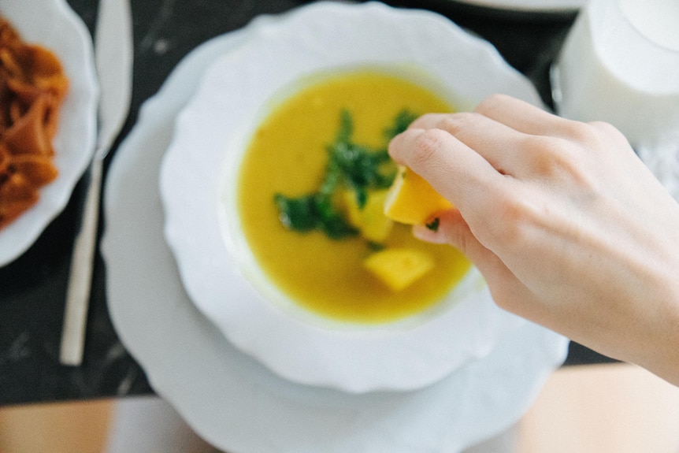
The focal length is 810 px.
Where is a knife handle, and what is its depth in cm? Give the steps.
Location: (81, 274)
Edges: (68, 364), (97, 159)
Size in pixels = sqrt((97 - 68)^2 + (364 - 159)^2) = 207 px
Physical size ≈ 10.2 cm
Distance from the camera = focal length * physical size / size in pixels = 810 * 10.2 / 207 = 39.9 cm
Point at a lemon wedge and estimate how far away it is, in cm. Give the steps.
Location: (413, 199)
Edges: (388, 191), (447, 209)
Size in pixels = sqrt((447 - 388)^2 + (209 - 191)^2) = 62 px
Physical size ≈ 2.6 cm
Distance from the camera = focal length * physical size / size in pixels = 810 * 2.6 / 62 = 34.0 cm
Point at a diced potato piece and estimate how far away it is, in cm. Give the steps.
Location: (399, 266)
Edges: (365, 267), (434, 264)
Size in pixels = sqrt((434 - 365)^2 + (267 - 264)^2) = 69 px
Physical size ≈ 3.5 cm
Distance from the camera = focal length * physical size / size in pixels = 810 * 3.5 / 69 = 41.1 cm
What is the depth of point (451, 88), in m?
0.43
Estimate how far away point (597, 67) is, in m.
0.40
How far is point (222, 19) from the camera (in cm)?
45.4
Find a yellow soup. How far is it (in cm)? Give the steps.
Location: (304, 170)
Edges: (311, 85), (356, 321)
Size in pixels = sqrt((356 - 311)^2 + (321 - 85)^2) = 240 px
Physical size ≈ 12.6 cm
Distance from the camera = focal length * physical size / size in pixels = 810 * 12.6 / 240 = 42.5 cm
